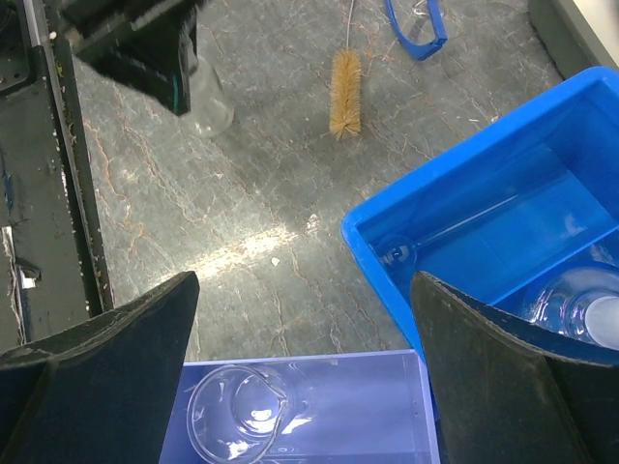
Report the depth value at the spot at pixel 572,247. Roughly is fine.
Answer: about 0.28 m
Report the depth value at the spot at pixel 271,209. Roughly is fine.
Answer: about 0.33 m
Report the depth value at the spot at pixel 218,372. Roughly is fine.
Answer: about 0.23 m
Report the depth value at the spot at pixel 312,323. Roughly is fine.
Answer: about 0.30 m
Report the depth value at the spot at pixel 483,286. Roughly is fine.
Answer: about 0.29 m
